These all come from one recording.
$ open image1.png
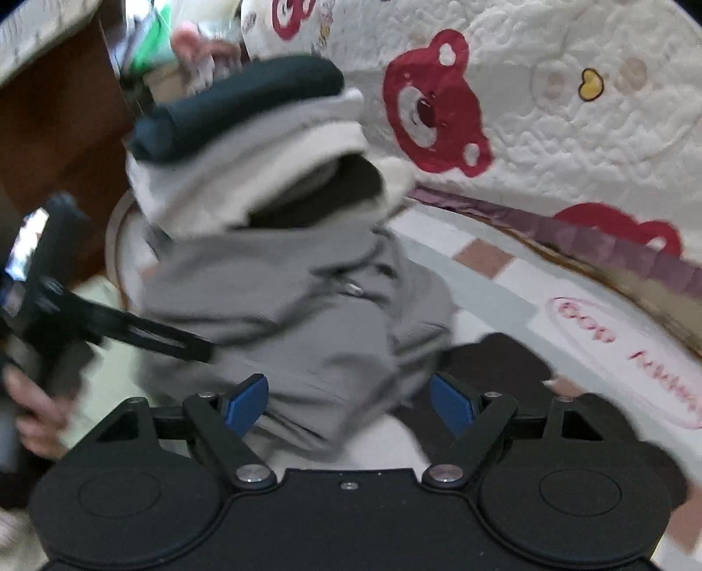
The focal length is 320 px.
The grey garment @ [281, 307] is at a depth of thirty-one centimetres.
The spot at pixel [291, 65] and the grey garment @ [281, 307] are thirty centimetres apart.
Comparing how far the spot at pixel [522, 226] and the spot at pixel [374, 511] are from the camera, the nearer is the spot at pixel [374, 511].
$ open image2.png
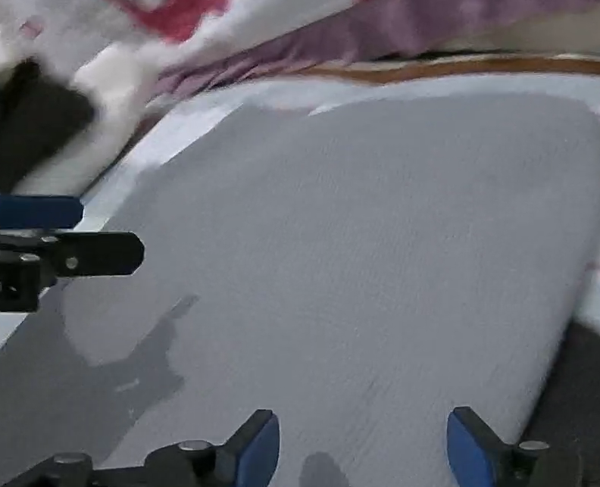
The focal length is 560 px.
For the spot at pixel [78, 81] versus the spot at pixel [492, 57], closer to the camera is the spot at pixel [492, 57].
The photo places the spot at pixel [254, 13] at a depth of forty-three centimetres.
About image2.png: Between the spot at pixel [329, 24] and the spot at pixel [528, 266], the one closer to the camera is the spot at pixel [528, 266].
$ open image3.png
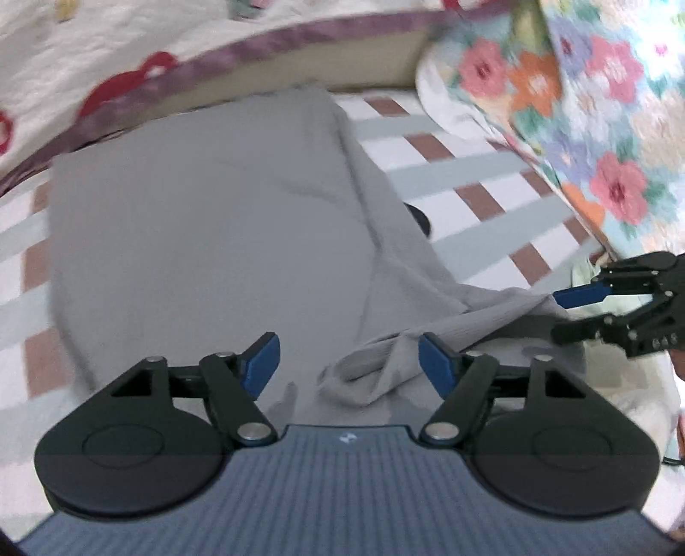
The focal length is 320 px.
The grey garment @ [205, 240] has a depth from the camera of thirty-three centimetres.
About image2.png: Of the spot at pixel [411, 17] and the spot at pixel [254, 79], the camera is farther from the spot at pixel [254, 79].
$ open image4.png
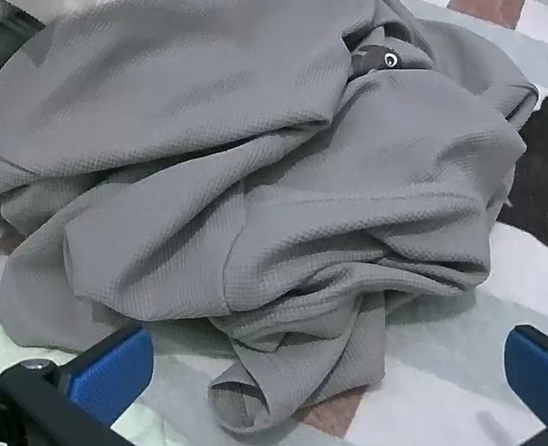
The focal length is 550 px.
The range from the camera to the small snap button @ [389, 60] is thirty-six centimetres.
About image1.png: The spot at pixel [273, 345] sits thirty-one centimetres from the camera.
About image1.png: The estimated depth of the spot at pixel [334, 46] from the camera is fifty-one centimetres.
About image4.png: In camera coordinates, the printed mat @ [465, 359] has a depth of thirty-one centimetres.
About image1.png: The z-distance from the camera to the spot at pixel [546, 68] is twenty-six centimetres.
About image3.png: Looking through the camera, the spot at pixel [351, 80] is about fifty-six centimetres away.
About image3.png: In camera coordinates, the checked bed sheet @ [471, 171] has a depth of forty-nine centimetres.
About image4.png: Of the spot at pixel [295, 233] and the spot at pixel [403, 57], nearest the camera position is the spot at pixel [295, 233].
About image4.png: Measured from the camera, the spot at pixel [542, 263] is thirty-three centimetres away.
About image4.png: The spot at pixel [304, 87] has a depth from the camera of thirty-one centimetres.
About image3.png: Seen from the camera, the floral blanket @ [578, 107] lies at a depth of fifty-one centimetres.
